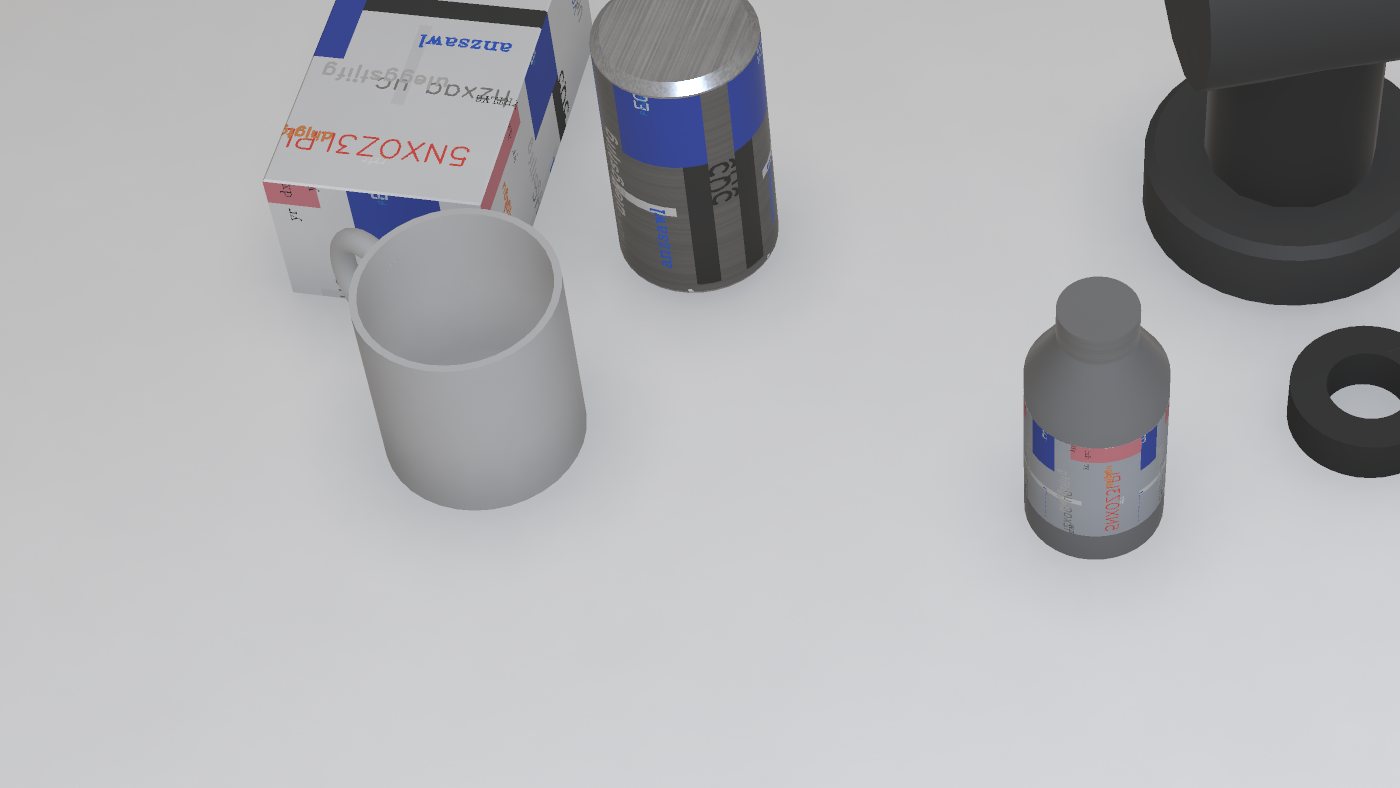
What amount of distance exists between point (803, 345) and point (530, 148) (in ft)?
0.464

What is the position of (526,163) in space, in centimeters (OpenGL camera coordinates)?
(-7.1, 9.4, -130.8)

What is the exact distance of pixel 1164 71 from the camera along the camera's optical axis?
1.357 metres

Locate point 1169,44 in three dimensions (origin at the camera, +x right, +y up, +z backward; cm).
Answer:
(20.1, 15.0, -136.7)

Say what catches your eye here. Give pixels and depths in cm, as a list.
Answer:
- box (422, 119): 127.8 cm
- mug (458, 317): 126.9 cm

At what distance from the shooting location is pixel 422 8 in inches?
51.90

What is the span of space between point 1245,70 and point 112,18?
0.530 m

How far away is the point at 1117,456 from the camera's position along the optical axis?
115.3 cm

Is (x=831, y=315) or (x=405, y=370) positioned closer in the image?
(x=405, y=370)

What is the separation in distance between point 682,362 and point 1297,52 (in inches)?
10.79

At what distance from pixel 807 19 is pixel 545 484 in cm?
27.2

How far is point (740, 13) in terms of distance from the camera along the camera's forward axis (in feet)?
4.024

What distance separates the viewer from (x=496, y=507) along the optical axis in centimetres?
124.0

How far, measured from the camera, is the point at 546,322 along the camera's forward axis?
1185 mm

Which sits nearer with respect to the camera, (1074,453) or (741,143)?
(1074,453)

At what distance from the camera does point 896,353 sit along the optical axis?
4.175 feet

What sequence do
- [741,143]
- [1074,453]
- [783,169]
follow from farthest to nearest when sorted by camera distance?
[783,169], [741,143], [1074,453]

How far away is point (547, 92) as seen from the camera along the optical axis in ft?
4.355
